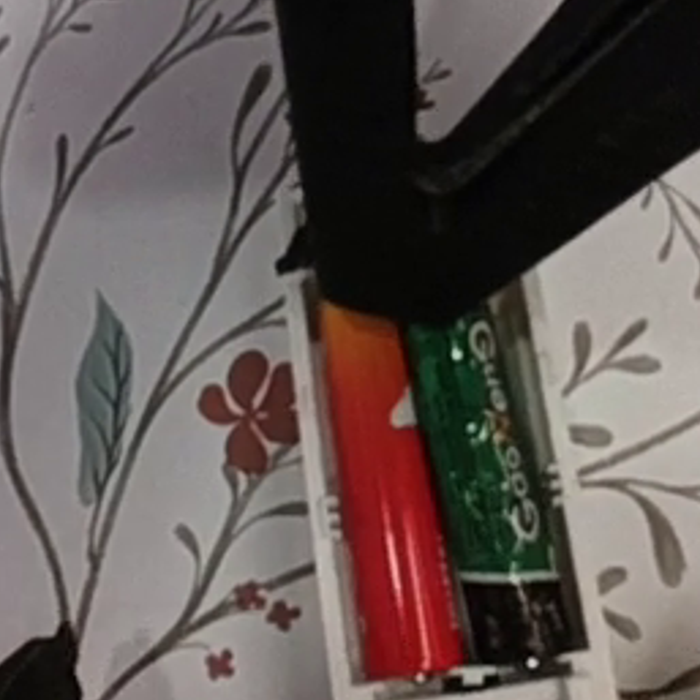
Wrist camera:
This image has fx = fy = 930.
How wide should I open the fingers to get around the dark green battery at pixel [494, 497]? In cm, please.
roughly 1.1 cm
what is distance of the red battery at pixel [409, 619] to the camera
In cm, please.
Maybe 8.8 cm.
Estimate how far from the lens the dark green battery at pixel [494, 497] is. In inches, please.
3.7 in from the camera.
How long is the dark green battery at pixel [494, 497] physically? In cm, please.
Around 3.7 cm long.
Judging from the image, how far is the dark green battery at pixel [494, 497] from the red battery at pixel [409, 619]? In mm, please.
Around 15 mm, point to point.
